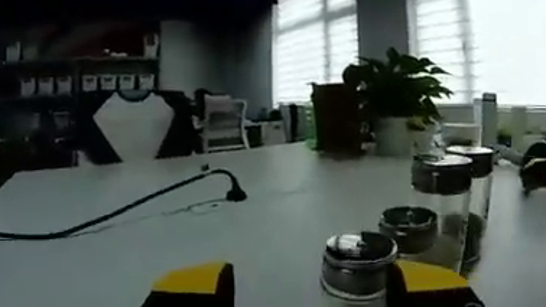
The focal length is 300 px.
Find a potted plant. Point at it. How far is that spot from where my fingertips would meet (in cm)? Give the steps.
Where the fingertips would meet: at (307, 248), depth ≈ 12.4 cm
Potted plant: at (397, 87), depth ≈ 99.7 cm
Ahead = object depth − fingertip depth = 99.7 − 12.4 = 87.3 cm
Right of the fingertips ≈ 28.7 cm
Down from the fingertips ≈ -20.0 cm
Straight-line distance = √(ahead² + right² + down²) = √(87.3² + 28.7² + (-20.0)²) = 94.0 cm
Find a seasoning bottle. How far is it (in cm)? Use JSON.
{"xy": [356, 260], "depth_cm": 15.4}
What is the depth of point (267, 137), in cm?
336.6
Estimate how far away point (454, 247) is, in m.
0.23
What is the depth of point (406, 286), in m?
0.08
